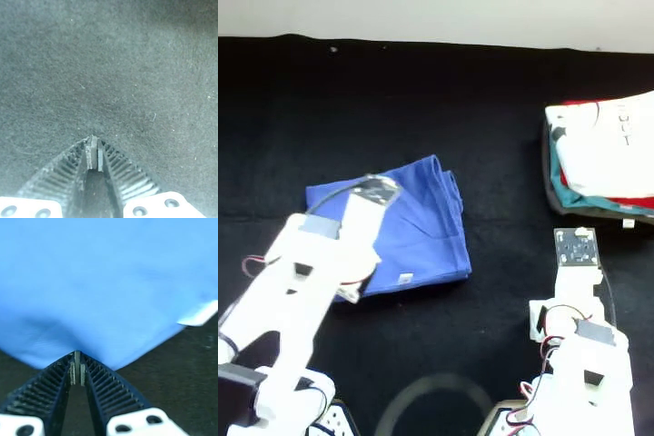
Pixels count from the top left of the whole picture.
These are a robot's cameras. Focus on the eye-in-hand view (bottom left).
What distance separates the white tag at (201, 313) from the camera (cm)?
About 12.9 centimetres.

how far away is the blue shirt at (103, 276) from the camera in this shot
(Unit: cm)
12.4 centimetres or so.

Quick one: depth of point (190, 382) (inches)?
6.0 inches from the camera.

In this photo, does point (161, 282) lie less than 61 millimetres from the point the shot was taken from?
no

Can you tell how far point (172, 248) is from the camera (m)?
Maybe 0.123 metres.

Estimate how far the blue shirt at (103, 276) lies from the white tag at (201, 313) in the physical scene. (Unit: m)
0.064 metres

